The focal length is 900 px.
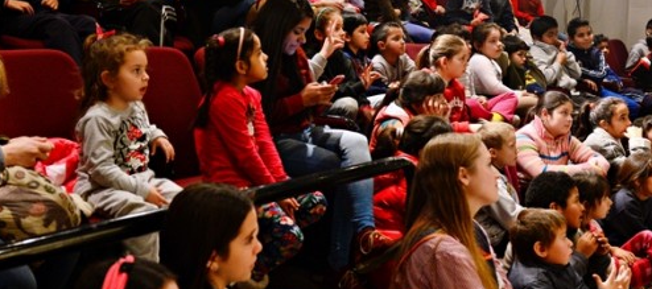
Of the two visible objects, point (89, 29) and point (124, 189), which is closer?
point (124, 189)

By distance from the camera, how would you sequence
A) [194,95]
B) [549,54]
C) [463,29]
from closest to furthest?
[194,95], [463,29], [549,54]

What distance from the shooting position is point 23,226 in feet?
6.04

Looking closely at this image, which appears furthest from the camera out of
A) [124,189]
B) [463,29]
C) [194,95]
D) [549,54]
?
[549,54]

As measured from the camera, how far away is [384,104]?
395 centimetres

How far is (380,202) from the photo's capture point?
316 cm

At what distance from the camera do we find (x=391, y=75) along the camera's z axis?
456 cm

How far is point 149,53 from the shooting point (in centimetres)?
305

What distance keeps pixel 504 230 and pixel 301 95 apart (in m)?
0.90

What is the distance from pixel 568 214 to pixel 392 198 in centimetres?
65

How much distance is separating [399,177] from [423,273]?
1.17 metres

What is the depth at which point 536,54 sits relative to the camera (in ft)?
21.3

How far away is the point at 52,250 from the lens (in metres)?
1.35

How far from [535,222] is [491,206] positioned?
0.48 m

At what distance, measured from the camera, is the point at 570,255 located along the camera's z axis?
9.87 feet

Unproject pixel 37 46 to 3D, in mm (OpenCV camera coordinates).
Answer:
(-1042, -353, 3194)

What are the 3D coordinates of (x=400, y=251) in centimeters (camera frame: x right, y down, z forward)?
(18, 26, 217)

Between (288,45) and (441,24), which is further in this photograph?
(441,24)

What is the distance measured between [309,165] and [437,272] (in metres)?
1.20

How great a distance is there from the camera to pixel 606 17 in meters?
8.65

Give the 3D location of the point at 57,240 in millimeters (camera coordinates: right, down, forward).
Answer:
(-414, 149, 1365)

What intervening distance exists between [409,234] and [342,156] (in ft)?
3.73

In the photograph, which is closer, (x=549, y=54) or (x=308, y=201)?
(x=308, y=201)
